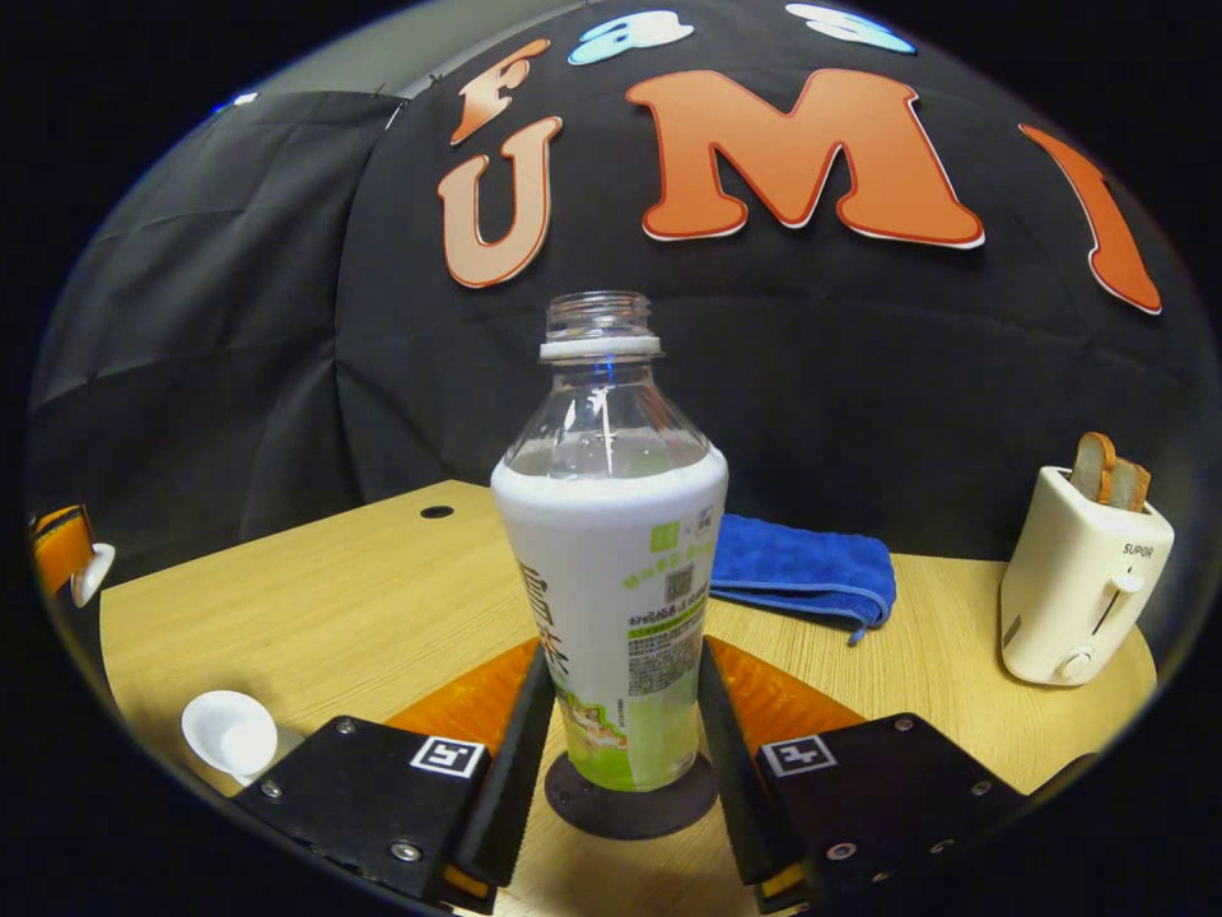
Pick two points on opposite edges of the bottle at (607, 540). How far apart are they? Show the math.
Real size ≈ 4.7 cm
Edge pixels: (506, 530), (714, 551)
Apparent size = √((714 − 506)² + (551 − 530)²) = 209 px
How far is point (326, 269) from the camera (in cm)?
63.5
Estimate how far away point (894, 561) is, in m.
0.362
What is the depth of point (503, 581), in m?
0.391
